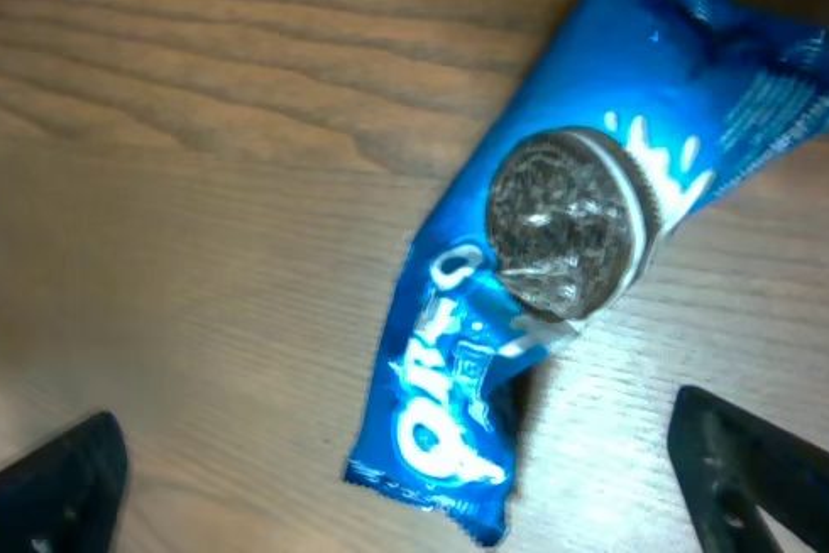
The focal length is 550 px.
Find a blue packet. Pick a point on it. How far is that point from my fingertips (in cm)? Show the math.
Where the fingertips would meet: pixel (381, 447), depth ≈ 9.5 cm
Blue packet: pixel (682, 87), depth ≈ 10.8 cm
Forward = object depth − fingertip depth = 10.8 − 9.5 = 1.3 cm
Right of the fingertips ≈ 6.0 cm
Down from the fingertips ≈ -6.7 cm
Total distance = √(forward² + right² + down²) = √(1.3² + 6.0² + (-6.7)²) = 9.1 cm
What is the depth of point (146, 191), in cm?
23.5
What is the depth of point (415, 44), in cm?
16.1
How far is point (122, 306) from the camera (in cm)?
27.1
